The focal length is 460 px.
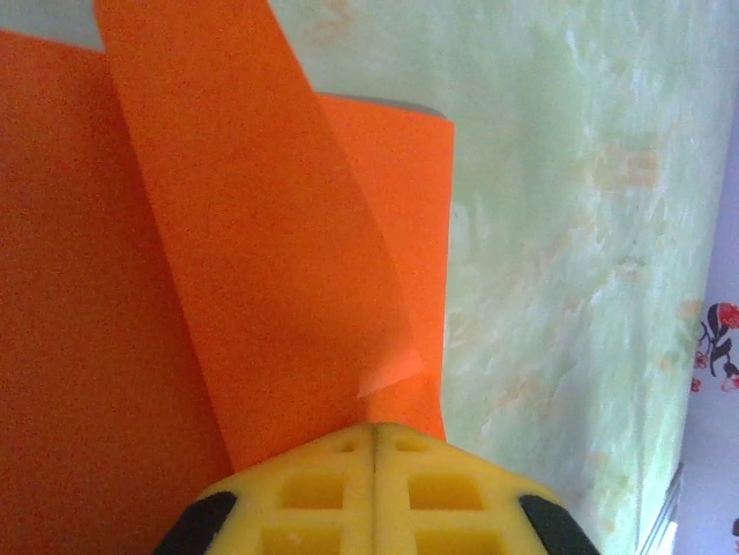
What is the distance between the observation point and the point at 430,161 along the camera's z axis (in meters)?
0.098

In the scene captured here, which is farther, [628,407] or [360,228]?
[628,407]

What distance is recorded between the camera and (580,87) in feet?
0.524

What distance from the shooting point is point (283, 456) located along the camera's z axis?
7.6 centimetres

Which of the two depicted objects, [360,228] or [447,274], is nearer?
[360,228]

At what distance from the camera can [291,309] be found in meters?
0.073

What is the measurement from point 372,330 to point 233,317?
0.093 ft

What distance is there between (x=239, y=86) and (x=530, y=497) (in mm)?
69

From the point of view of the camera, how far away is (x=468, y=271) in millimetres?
120

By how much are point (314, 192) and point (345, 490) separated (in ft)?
0.149

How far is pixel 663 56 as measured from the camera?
23.5 cm

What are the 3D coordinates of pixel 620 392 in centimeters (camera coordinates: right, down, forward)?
(14.9, 6.8, 26.7)

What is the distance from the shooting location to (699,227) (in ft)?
1.331

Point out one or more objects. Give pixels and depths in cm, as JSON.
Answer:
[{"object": "paper", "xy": [232, 232], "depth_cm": 6.4}]

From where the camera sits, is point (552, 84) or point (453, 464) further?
point (552, 84)

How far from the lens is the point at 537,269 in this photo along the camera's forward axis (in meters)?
0.153

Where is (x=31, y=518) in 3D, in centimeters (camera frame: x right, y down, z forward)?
(-4.1, 2.9, 5.4)

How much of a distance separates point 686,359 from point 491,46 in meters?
0.472
